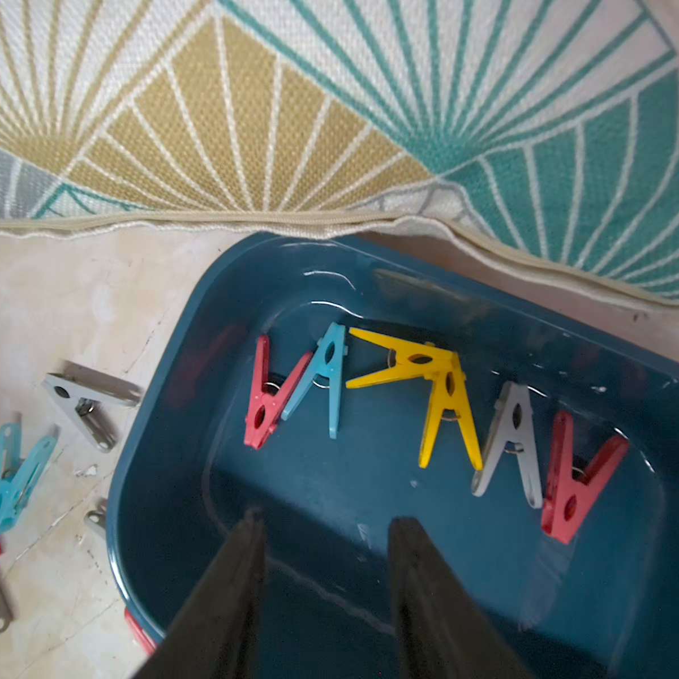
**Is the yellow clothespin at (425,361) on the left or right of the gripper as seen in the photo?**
right

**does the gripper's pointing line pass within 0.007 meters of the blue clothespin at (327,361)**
no

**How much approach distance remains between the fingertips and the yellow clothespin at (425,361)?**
11.1 centimeters

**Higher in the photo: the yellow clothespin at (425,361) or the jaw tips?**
the yellow clothespin at (425,361)

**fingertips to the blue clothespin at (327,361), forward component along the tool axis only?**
11.7 centimeters

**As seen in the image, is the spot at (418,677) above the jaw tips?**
no

